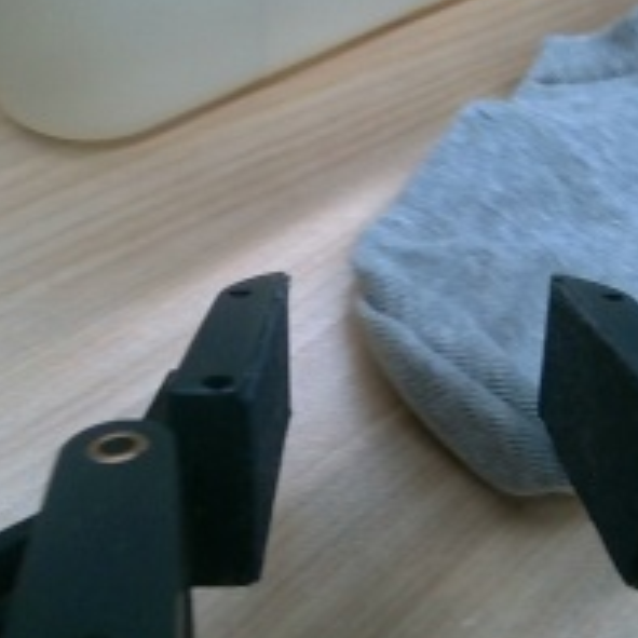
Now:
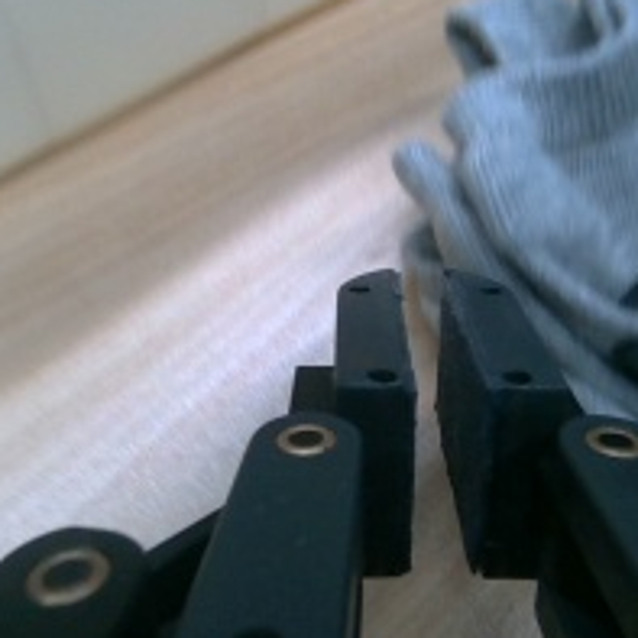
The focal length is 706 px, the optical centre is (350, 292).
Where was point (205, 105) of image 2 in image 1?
[374, 63]
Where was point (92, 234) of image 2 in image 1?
[293, 152]
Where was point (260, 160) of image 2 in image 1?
[423, 109]
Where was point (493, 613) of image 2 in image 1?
hidden
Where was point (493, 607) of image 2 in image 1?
hidden
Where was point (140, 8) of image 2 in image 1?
out of view
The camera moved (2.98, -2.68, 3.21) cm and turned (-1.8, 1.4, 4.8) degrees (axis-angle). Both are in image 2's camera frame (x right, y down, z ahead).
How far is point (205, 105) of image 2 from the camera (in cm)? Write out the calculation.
In image 1: (374, 63)
Lens distortion: small
Without the rotation = (374, 63) rotated by (1.8, -1.4, -4.8) degrees = (337, 38)
Shift in x = 337 - 205 = 132 px
Pixels from centre = 337 - 350 = -13 px
Depth = (focal length · move right - pixels from centre · move ahead) / shift = (706 · 2.98 - (-13) · 3.21) / 132 = (2103.88 - (-41.73)) / 132 = 2145.61 / 132 = 16.3 cm
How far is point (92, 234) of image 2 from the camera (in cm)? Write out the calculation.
In image 1: (293, 152)
Lens distortion: small
Without the rotation = (293, 152) rotated by (1.8, -1.4, -4.8) degrees = (263, 134)
Shift in x = 263 - 92 = 171 px
Pixels from centre = 263 - 350 = -87 px
Depth = (focal length · move right - pixels from centre · move ahead) / shift = (706 · 2.98 - (-87) · 3.21) / 171 = (2103.88 - (-279.27)) / 171 = 2383.15 / 171 = 13.9 cm
